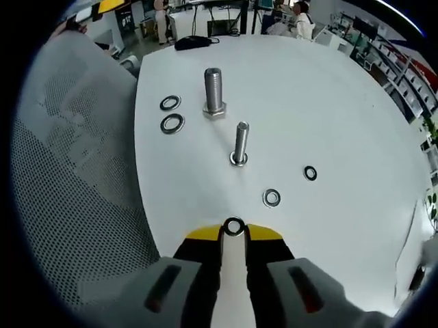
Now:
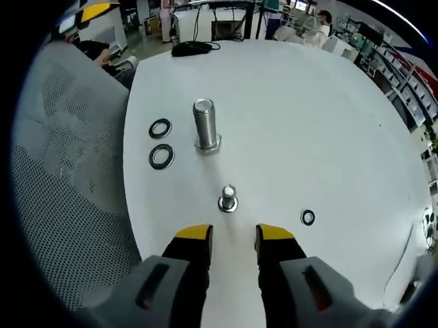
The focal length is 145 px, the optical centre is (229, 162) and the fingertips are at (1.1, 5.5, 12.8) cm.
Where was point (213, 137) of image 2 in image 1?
[220, 101]
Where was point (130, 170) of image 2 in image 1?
[142, 137]
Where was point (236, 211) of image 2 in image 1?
[247, 166]
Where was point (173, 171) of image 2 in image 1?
[183, 134]
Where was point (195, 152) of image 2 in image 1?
[203, 117]
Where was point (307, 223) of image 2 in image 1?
[310, 178]
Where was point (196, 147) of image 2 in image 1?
[204, 112]
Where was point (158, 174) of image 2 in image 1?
[169, 138]
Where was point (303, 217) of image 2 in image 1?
[306, 172]
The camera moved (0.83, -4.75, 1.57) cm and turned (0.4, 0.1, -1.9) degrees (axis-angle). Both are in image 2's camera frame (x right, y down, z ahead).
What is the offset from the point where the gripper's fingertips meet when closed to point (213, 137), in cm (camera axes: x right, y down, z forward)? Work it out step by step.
Same point in image 1: (220, 101)
Lens distortion: too large to triangulate
Depth ≈ 15.1 cm
Right of the camera = (x - centre x) × depth / focal length = (213 - 229) × 15.1 / 145 = -1.7 cm
Down from the camera = (y - centre y) × depth / focal length = (137 - 162) × 15.1 / 145 = -2.6 cm
From the fingertips = (right, down, depth) - fingertips = (-1.7, -2.6, 15.1) - (1.1, 5.5, 12.8) = (-2.8, -8.1, 2.3) cm
Would closing now pinch that exact spot? no
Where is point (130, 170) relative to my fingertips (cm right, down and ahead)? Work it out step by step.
Same point in image 1: (142, 137)
Lens distortion: too large to triangulate
Depth ≈ 15.8 cm
Right of the camera ≈ -13.1 cm
Down from the camera ≈ 1.1 cm
From the fingertips = (right, down, depth) - fingertips = (-13.1, 1.1, 15.8) - (1.1, 5.5, 12.8) = (-14.2, -4.4, 3.0) cm
Would closing now pinch that exact spot? no
